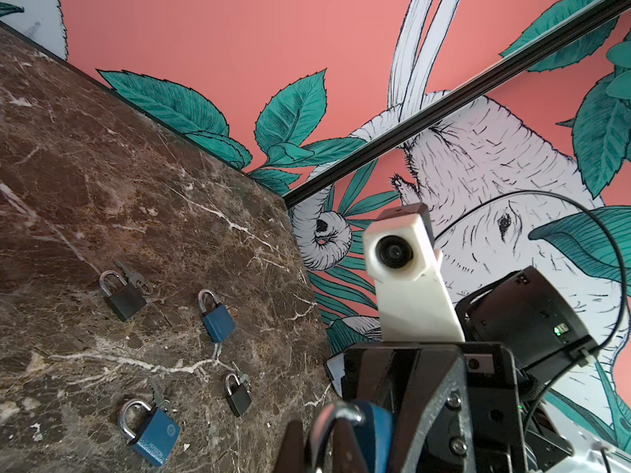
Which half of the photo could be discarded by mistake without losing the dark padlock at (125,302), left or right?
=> right
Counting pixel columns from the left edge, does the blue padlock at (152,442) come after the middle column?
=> no
